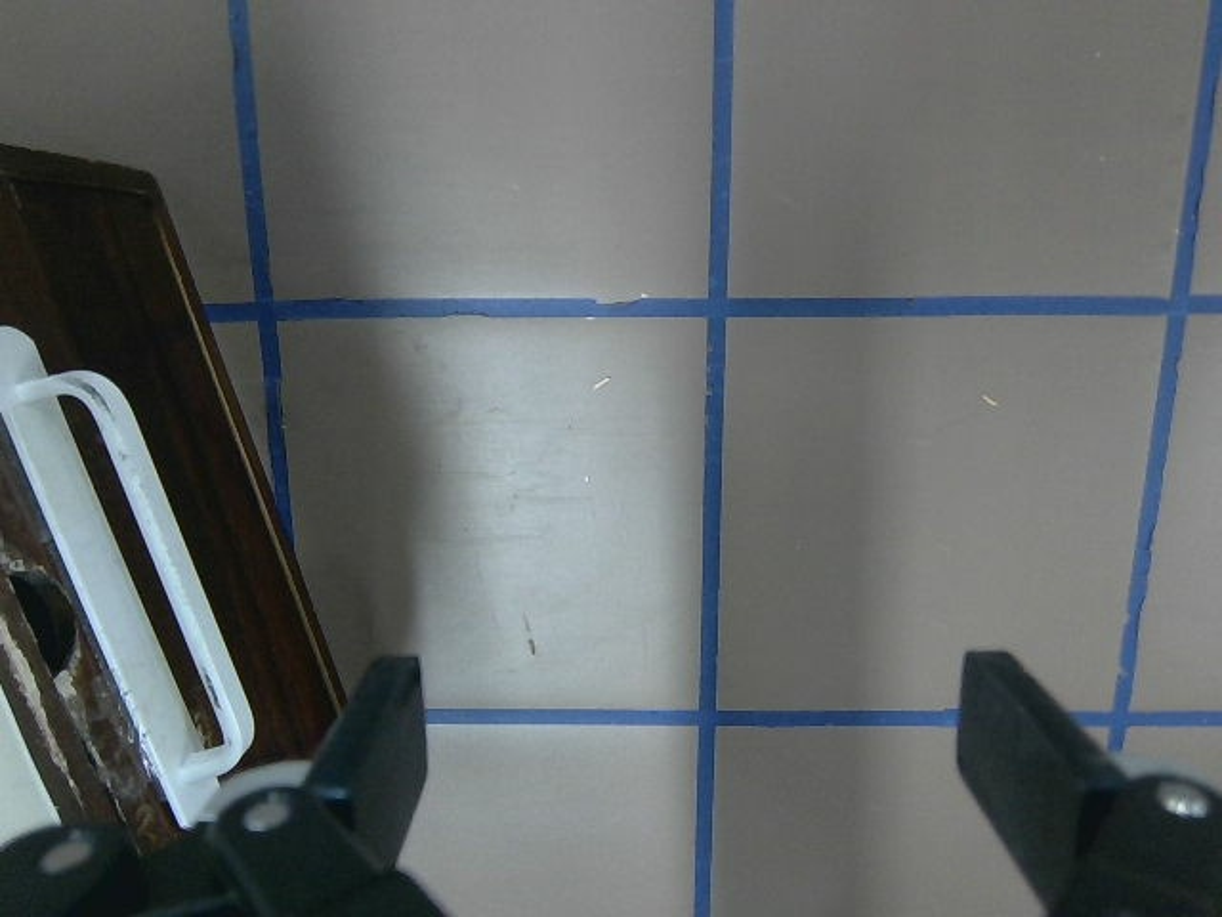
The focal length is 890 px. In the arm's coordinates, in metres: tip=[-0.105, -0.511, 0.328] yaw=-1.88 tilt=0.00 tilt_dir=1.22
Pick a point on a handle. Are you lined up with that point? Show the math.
Handle: at (188, 768)
Where the gripper would land: (662, 403)
Offset right in the image ≈ -0.189 m
Offset up in the image ≈ -0.117 m
Image right, in the arm's axes = (cos(yaw), sin(yaw)) = (cos(-1.88), sin(-1.88)) = (-0.304, -0.953)
Image up, in the arm's axes = (-sin(yaw), cos(yaw)) = (0.953, -0.304)
Move = offset right × image right + offset up × image up = -0.189 × (-0.304, -0.953) + (-0.117) × (0.953, -0.304) = (-0.054, 0.216) m
New position = tip + move = (-0.105, -0.511) + (-0.054, 0.216) = (-0.159, -0.295) m
Distance to move = √((-0.054)² + 0.216²) = 0.223 m
Lined up (within 0.02 m)? 0.223 ≥ 0.02, so no
